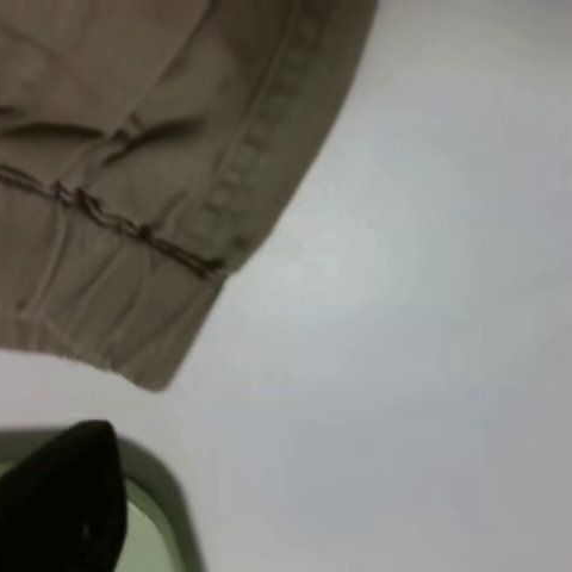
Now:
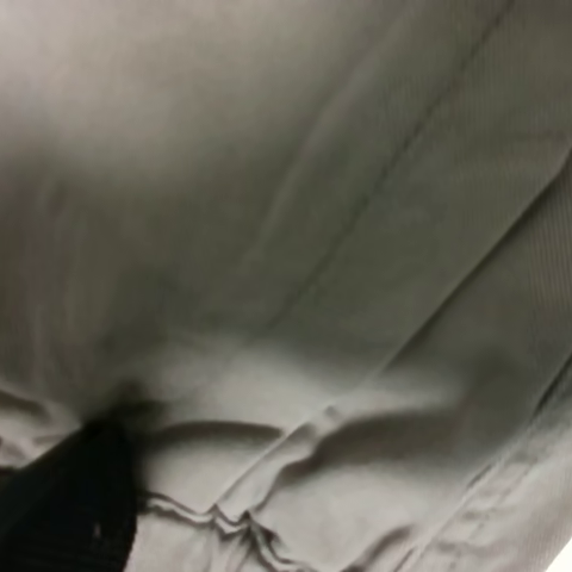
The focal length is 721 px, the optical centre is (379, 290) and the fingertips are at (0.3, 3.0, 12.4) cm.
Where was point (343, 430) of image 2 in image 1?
[146, 134]
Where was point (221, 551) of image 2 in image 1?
[64, 213]
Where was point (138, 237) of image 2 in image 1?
out of view
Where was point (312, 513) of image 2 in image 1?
[124, 182]
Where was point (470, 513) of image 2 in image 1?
[224, 182]
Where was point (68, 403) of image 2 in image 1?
out of view
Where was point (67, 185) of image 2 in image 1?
out of view
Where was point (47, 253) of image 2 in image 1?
out of view
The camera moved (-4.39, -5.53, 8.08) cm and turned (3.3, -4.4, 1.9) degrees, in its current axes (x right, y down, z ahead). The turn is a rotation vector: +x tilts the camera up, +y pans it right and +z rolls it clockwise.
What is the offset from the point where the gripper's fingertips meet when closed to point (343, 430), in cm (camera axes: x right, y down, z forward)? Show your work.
Match in image 1: (146, 134)
Lens distortion: small
Without the rotation = (146, 134) rotated by (-3.3, 4.4, -1.9) degrees = (204, 186)
Shift in y = 186 - 430 = -244 px
Pixels from centre = 186 - 290 = -104 px
Depth = (focal length * move down - pixels from centre * move ahead) / shift = (721 * (-5.53) - (-104) * 8.08) / (-244) = (-3987.13 - (-840.32)) / (-244) = -3146.81 / (-244) = 12.9 cm
Right of the camera = (x - centre x) * depth / focal length = (343 - 379) * 12.9 / 721 = -0.6 cm
Down from the camera = (y - centre y) * depth / focal length = (430 - 290) * 12.9 / 721 = 2.5 cm
From the fingertips = (right, down, depth) - fingertips = (-0.6, 2.5, 12.9) - (0.3, 3.0, 12.4) = (-0.9, -0.5, 0.5) cm
Between the fingers? maybe
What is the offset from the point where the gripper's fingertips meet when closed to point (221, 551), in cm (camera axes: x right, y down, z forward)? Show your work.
Match in image 1: (64, 213)
Lens distortion: small
Without the rotation = (64, 213) rotated by (-3.3, 4.4, -1.9) degrees = (127, 266)
Shift in y = 266 - 551 = -285 px
Pixels from centre = 266 - 290 = -24 px
Depth = (focal length * move down - pixels from centre * move ahead) / shift = (721 * (-5.53) - (-24) * 8.08) / (-285) = (-3987.13 - (-193.92)) / (-285) = -3793.21 / (-285) = 13.3 cm
Right of the camera = (x - centre x) * depth / focal length = (221 - 379) * 13.3 / 721 = -2.9 cm
Down from the camera = (y - centre y) * depth / focal length = (551 - 290) * 13.3 / 721 = 4.8 cm
From the fingertips = (right, down, depth) - fingertips = (-2.9, 4.8, 13.3) - (0.3, 3.0, 12.4) = (-3.2, 1.8, 0.9) cm
Between the fingers? no
